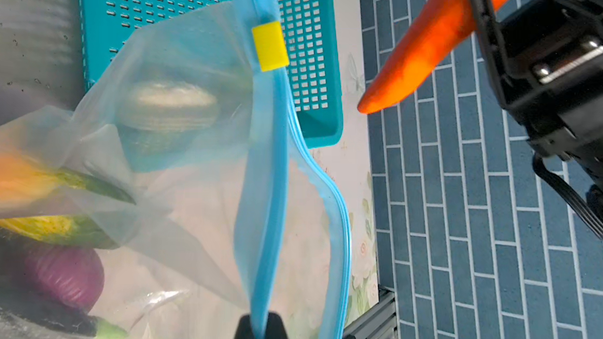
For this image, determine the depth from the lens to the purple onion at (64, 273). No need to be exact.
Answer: 26 cm
